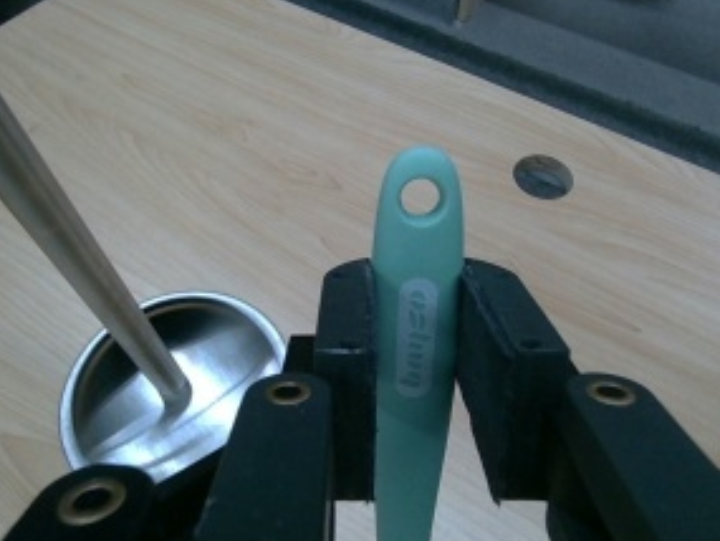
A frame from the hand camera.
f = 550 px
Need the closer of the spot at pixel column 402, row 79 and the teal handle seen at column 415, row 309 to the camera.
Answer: the teal handle seen at column 415, row 309
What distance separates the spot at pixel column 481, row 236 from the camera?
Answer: about 16.6 in
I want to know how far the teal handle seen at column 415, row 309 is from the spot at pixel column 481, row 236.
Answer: about 13.1 in
